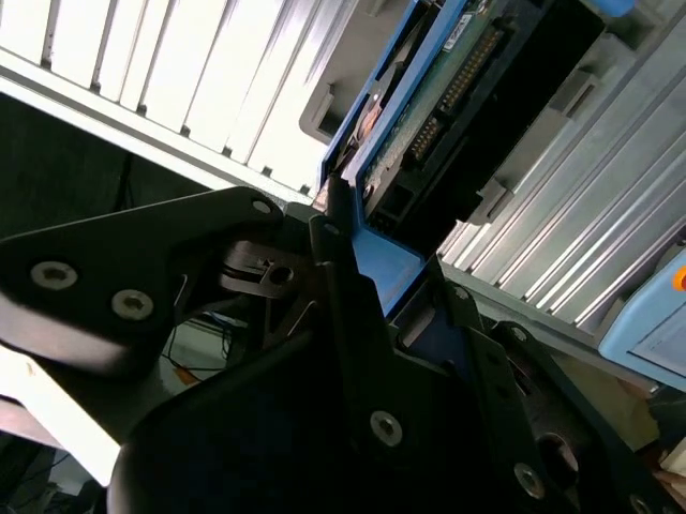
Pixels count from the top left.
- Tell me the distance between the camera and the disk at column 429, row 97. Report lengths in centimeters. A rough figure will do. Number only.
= 13
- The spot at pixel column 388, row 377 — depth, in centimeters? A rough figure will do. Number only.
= 8
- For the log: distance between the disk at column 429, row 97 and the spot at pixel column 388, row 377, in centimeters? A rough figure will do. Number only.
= 9
